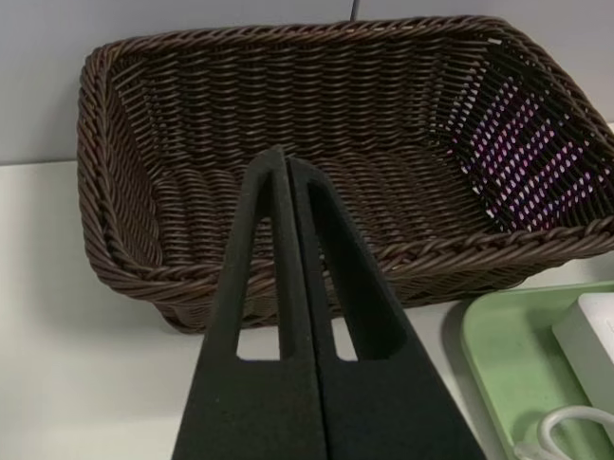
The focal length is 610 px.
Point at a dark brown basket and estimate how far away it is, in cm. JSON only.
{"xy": [367, 133], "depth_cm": 46.1}
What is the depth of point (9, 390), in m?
0.342
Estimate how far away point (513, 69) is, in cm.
41.0
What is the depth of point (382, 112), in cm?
45.4
